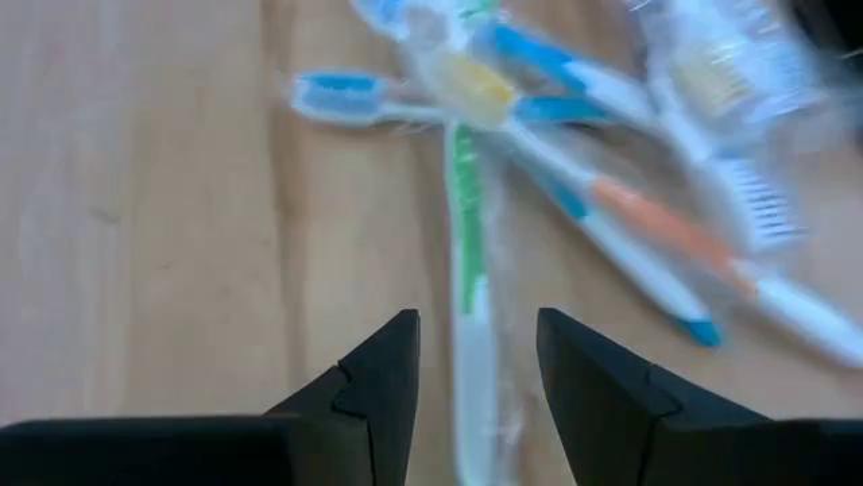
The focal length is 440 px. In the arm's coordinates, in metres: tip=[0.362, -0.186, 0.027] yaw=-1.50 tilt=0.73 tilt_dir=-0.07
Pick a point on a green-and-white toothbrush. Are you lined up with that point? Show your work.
Green-and-white toothbrush: at (468, 272)
Spot straight below the gripper: (459, 340)
Gap right in the image ≈ 0.004 m
Gap up in the image ≈ 0.022 m
Image right, in the arm's axes = (cos(yaw), sin(yaw)) = (cos(-1.50), sin(-1.50)) = (0.071, -0.997)
Image up, in the arm's axes = (-sin(yaw), cos(yaw)) = (0.997, 0.071)
Move = gap right × image right + gap up × image up = 0.004 × (0.071, -0.997) + 0.022 × (0.997, 0.071) = (0.022, -0.002) m
Goal = tip + move = (0.362, -0.186) + (0.022, -0.002) = (0.384, -0.188) m
Length of the move = √(0.022² + (-0.002)²) = 0.022 m
Lined up (within 0.02 m)? 0.022 ≥ 0.02, so no
